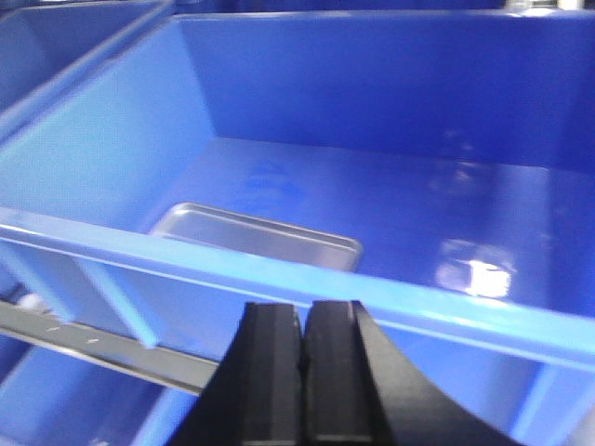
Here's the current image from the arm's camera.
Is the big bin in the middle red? No, it's blue.
please estimate depth for the deep bright-blue plastic box at pixel (279, 275)
I need it in centimeters. Round it. 24cm
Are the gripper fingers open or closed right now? Closed, or very nearly.
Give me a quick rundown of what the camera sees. A close view into a large, glossy blue bin with straight walls and light reflecting off its surfaces. A flat greyish panel with rounded corners is partly visible behind the near rim, and more blue surfaces show around the bin. Dark gripper fingers come in from the bottom edge.
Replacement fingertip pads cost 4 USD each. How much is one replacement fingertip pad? One replacement pad costs 4 USD.
